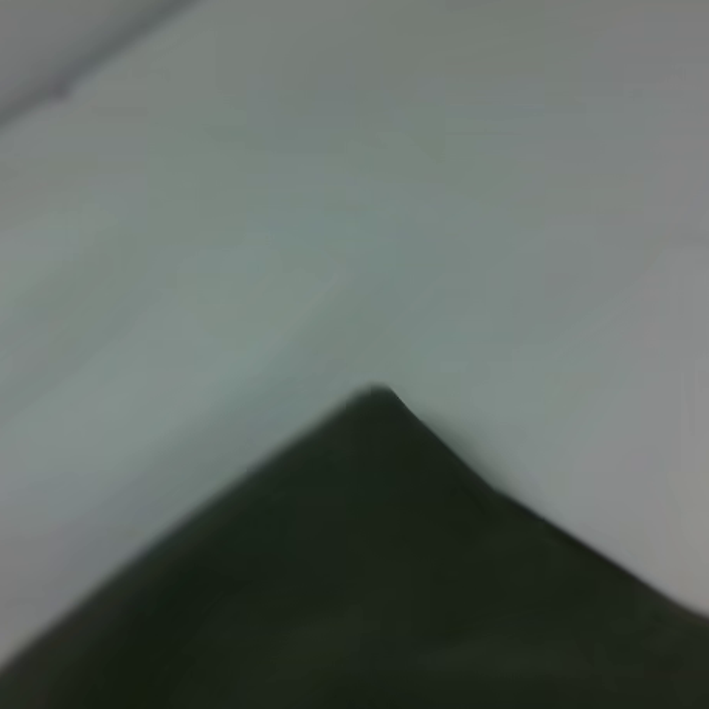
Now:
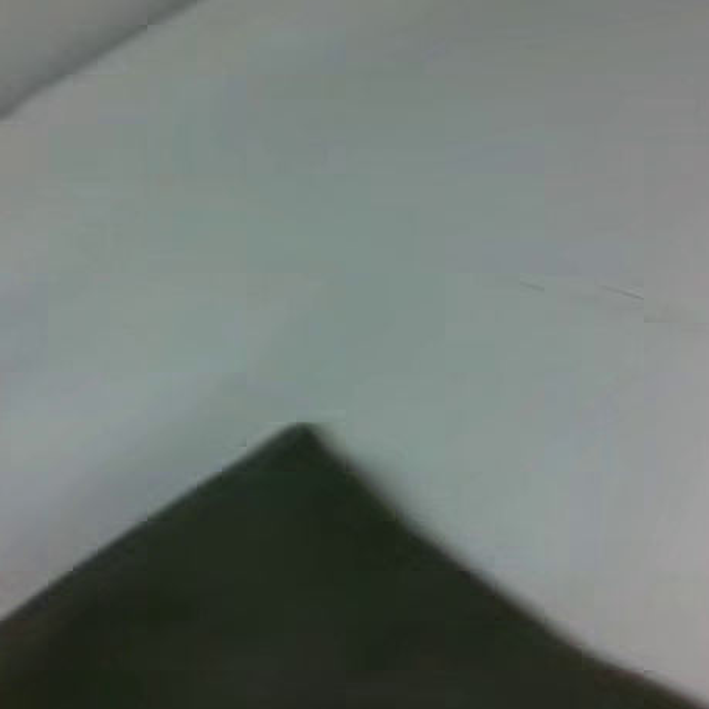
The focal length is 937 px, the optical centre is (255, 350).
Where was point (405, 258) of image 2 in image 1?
[508, 222]
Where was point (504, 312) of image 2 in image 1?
[620, 273]
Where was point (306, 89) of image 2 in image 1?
[388, 53]
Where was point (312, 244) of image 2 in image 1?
[408, 214]
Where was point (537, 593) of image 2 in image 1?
[680, 567]
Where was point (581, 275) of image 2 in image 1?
[700, 228]
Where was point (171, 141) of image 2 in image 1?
[254, 119]
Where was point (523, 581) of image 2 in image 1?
[664, 555]
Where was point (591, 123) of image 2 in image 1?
[698, 65]
